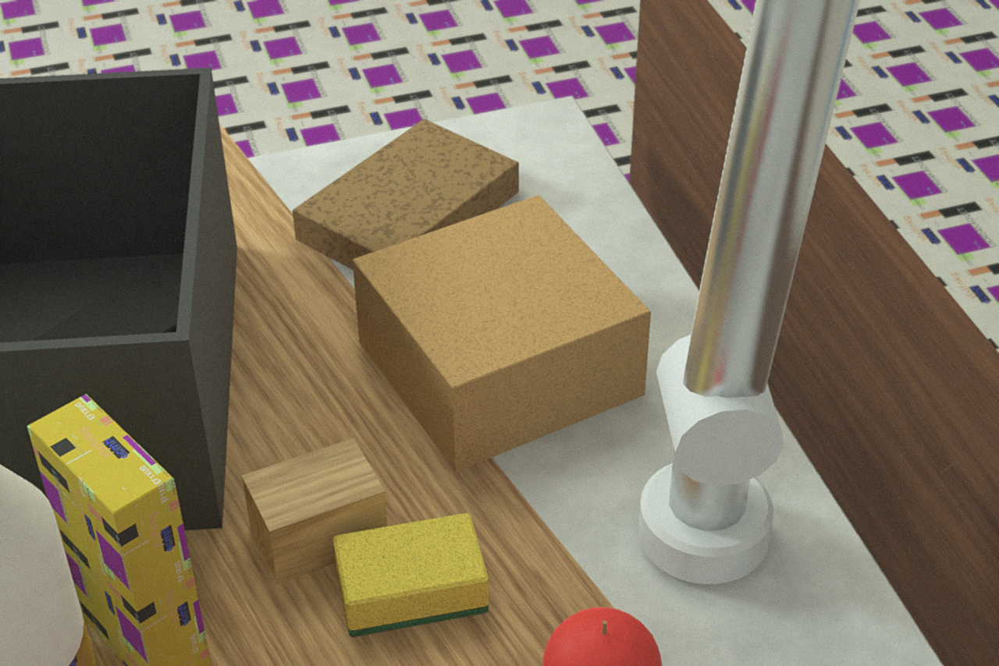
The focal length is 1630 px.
Query: How far is the box at pixel (x=405, y=193) from where the picture was taken?
Result: The box at pixel (x=405, y=193) sits about 1314 mm away.
Query: How far does the camera sit from the surface at (x=419, y=586)?
Result: 1011 mm from the camera.
Query: Find the distance between the surface at (x=691, y=118) and the camera.
Result: It's 1388 mm away.
Query: Work out how far the block at pixel (x=312, y=507) is from the surface at (x=154, y=329).
Result: 254 mm
Query: How much extra distance from the camera does the block at pixel (x=312, y=507) have compared with the surface at (x=4, y=603)?
Result: About 278 mm.
Query: What's the z-distance of the surface at (x=528, y=254) from the camera?
Result: Roughly 1176 mm from the viewpoint.
Query: Compute the depth of the sponge at pixel (x=410, y=575) in camera coordinates.
Result: Roughly 1017 mm from the viewpoint.
